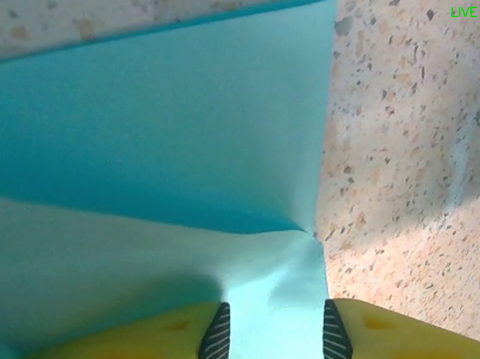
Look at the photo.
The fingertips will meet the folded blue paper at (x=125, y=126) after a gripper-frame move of 2.0 cm to the left, 4.8 cm up and 1.2 cm back.
